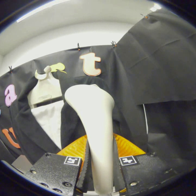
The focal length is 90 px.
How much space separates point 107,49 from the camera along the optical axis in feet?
2.573

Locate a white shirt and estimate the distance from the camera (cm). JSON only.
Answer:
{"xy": [49, 122], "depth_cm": 20.2}

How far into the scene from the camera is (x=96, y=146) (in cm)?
9.6

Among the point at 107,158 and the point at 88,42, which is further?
the point at 88,42

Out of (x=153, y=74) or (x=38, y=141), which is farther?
(x=153, y=74)

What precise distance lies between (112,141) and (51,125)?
17.4cm

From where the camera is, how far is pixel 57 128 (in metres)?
0.200

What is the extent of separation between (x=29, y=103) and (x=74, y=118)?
0.165 meters

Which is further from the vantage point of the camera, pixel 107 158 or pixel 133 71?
pixel 133 71

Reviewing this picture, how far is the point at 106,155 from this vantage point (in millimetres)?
87

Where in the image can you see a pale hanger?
(45, 87)

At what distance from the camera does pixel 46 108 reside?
205 millimetres

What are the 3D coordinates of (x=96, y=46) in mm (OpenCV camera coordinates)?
(-26, -608, 758)

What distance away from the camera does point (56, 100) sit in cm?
22.6

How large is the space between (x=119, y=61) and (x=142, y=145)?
1.031m

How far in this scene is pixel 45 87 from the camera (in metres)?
0.230

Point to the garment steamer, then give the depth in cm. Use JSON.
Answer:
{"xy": [93, 120], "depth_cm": 11.5}

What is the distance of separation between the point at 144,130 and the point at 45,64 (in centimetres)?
118.0

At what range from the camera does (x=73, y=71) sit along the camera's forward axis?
2.259ft

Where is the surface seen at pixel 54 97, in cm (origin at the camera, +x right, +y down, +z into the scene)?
(-12.4, -0.3, 22.5)
